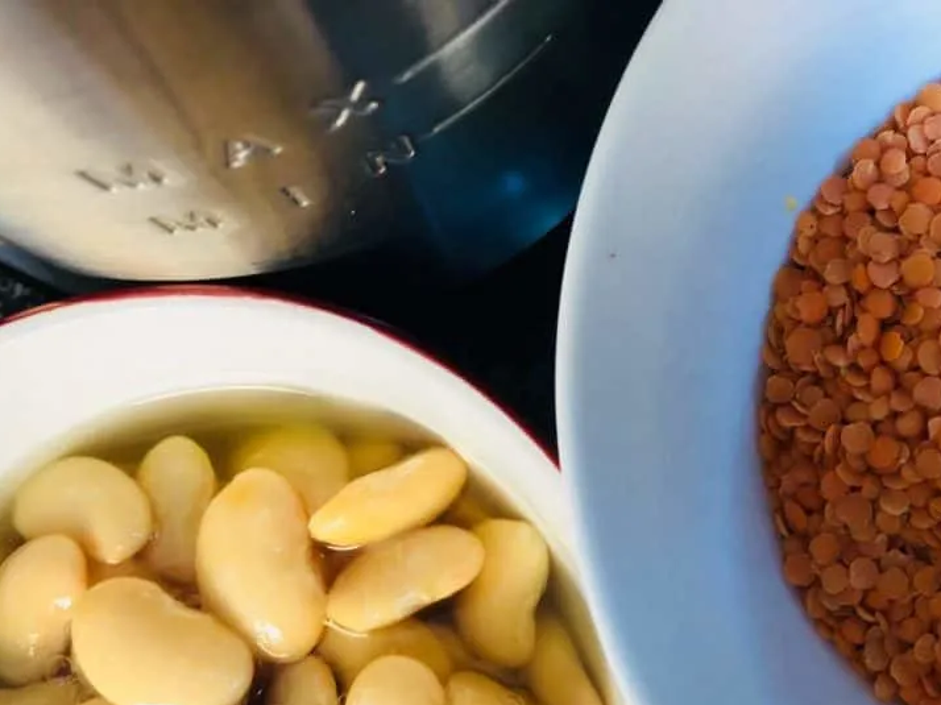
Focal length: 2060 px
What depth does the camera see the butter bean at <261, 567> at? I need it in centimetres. 26.6cm
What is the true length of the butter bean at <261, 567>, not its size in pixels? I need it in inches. 1.0in
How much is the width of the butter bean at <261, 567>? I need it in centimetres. 1.6cm
